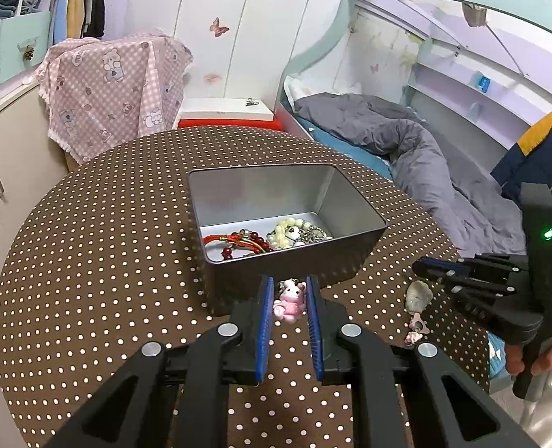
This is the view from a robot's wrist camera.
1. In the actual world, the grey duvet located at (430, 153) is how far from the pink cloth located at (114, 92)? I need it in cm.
125.4 cm
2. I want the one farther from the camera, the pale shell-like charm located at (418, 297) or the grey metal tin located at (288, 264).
the pale shell-like charm
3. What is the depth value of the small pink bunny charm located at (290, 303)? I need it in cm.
12.2 cm
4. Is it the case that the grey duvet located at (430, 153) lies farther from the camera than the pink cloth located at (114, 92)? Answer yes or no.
yes
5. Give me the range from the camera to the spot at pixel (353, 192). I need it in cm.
22.2 cm
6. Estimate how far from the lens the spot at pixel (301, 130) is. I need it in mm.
1343 mm
